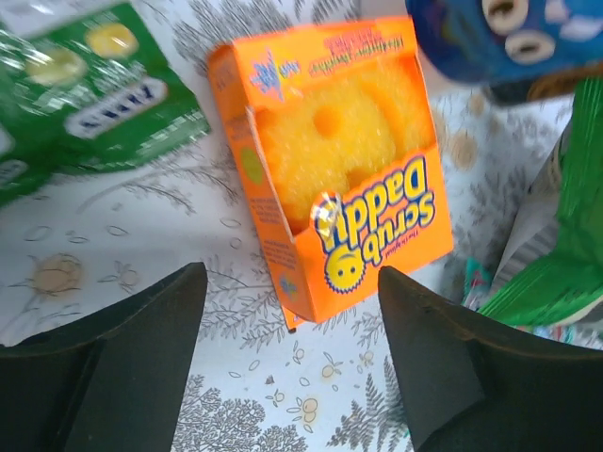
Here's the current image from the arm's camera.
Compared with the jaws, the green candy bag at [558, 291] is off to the right.
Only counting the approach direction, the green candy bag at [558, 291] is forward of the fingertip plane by 3.6 centimetres.
